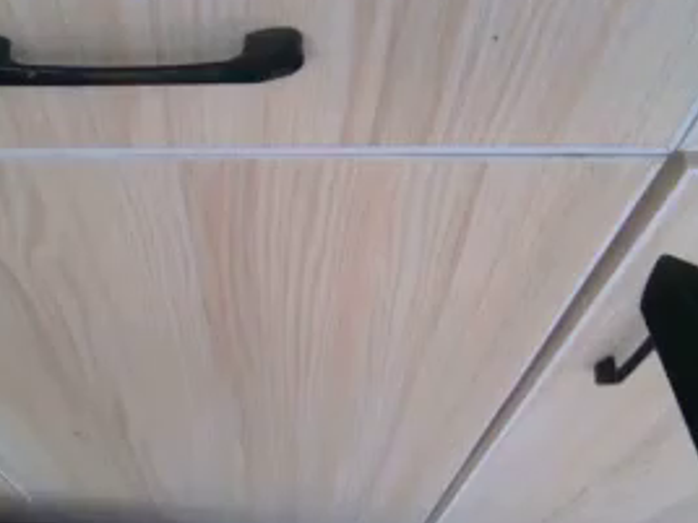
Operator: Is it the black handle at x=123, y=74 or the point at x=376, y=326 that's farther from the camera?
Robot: the point at x=376, y=326
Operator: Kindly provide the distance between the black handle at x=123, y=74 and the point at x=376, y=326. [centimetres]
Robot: 26.6 cm
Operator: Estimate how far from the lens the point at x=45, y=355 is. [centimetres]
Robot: 54.4 cm
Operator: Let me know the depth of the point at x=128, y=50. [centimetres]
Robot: 30.5 cm
